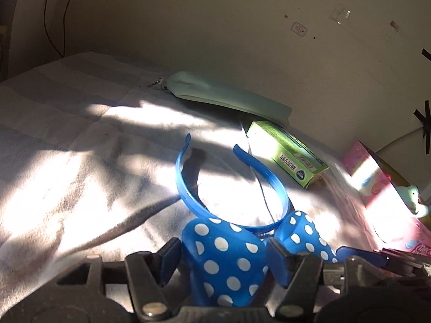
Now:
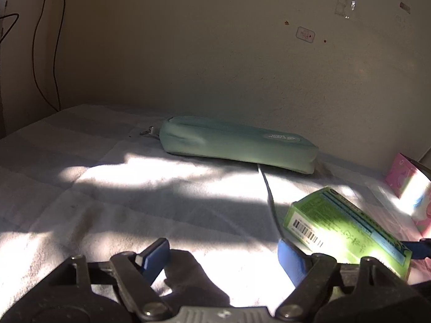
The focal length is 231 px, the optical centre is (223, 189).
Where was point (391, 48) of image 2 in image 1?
[371, 55]
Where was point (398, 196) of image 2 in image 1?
[350, 174]
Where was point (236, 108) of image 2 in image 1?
[226, 76]
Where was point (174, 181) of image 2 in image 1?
[181, 126]
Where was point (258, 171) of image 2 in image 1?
[242, 129]
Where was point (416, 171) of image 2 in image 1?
[369, 157]
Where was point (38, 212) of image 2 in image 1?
[74, 136]
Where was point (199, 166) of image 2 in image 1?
[197, 118]
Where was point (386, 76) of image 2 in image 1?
[360, 77]
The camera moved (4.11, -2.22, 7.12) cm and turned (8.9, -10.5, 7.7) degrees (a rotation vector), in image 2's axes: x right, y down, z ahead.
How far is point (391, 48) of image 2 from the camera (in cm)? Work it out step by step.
Match in image 1: (371, 55)
Lens distortion: too large to triangulate
Depth by eye ≈ 29.8 cm
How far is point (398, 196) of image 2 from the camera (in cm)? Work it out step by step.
Match in image 1: (350, 174)
Lens distortion: too large to triangulate
Depth by eye ≈ 34.7 cm
